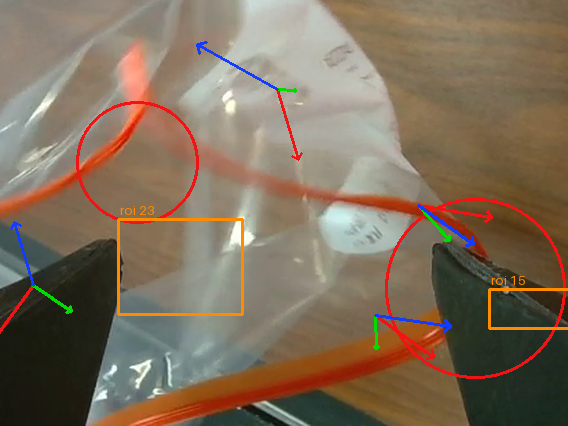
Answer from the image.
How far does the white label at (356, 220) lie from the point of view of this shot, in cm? roughly 31.6 cm
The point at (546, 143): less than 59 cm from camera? yes
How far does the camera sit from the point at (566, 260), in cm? roughly 27.1 cm
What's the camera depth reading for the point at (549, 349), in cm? roughly 8.7 cm
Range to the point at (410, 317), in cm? roughly 31.6 cm
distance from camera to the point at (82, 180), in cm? roughly 42.4 cm
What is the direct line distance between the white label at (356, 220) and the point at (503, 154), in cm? roughly 8.7 cm
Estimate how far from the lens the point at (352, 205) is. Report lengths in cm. roughly 31.5 cm
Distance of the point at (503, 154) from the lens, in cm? roughly 28.0 cm
